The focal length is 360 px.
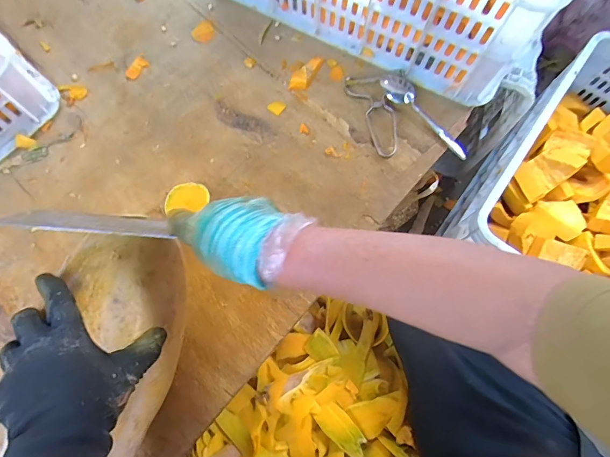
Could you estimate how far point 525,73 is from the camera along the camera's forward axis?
0.545m

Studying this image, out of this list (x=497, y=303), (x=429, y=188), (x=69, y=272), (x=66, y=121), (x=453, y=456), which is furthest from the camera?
(x=429, y=188)

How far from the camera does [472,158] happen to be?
0.760 meters

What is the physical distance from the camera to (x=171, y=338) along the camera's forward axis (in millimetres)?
372

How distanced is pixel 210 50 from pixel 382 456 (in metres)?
0.608

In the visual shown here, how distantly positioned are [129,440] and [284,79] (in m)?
0.480

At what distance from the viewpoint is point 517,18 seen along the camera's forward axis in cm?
38.3

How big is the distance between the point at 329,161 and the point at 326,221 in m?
0.088

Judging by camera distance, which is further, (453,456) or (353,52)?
(353,52)

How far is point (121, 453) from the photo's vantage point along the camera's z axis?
0.321 m

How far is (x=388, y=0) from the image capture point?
445 millimetres

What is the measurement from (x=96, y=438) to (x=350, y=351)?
1.070ft

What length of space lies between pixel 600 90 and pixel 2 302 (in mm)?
994

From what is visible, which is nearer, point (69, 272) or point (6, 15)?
point (69, 272)

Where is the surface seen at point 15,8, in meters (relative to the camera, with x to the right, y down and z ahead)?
(-0.430, -0.327, 0.536)

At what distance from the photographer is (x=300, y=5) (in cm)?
51.7

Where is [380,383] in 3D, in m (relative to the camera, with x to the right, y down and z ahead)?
(0.102, 0.209, 0.489)

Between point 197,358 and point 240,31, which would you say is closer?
point 197,358

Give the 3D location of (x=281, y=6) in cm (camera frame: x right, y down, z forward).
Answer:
(-3.5, -32.9, 53.4)

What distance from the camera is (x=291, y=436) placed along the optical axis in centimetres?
46.3

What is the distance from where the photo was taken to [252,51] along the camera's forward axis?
21.37 inches

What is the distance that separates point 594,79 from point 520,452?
0.649 m

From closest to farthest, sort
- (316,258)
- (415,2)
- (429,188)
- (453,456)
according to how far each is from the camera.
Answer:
(316,258), (453,456), (415,2), (429,188)
